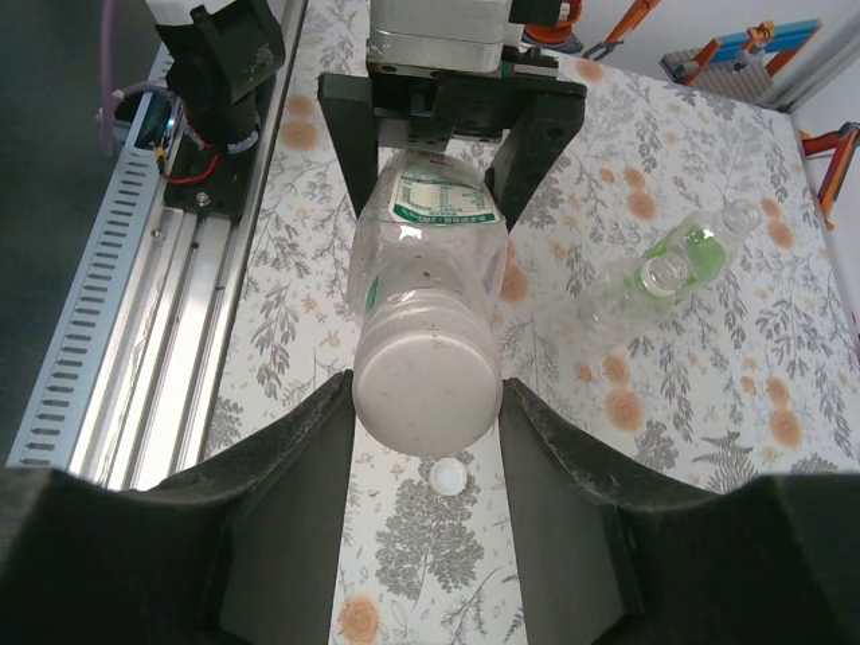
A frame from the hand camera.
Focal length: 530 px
[request] If the arm was aimed at the aluminium rail located at <136, 309> but stopped at the green bottle located at <688, 245>, on which side of its target did it miss, right or left?
[reply] right
[request] If the green bottle located at <688, 245> stays put and the aluminium rail located at <136, 309> is nudged so they separate, which way is the aluminium rail located at <136, 309> nudged, right or left, as the camera sees it?
[reply] left
